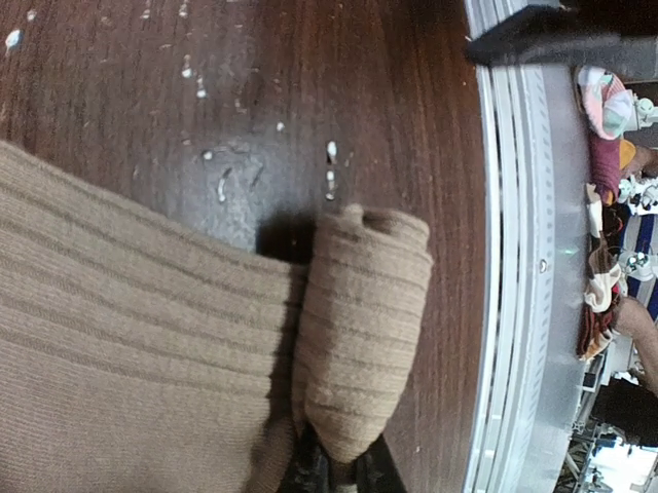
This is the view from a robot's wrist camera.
[request] Find: distance between gripper tips and the tan-beige ribbed sock at (147, 333).
1) 4.7 in
2) 8.8 in
3) 2.5 in
[reply] 3
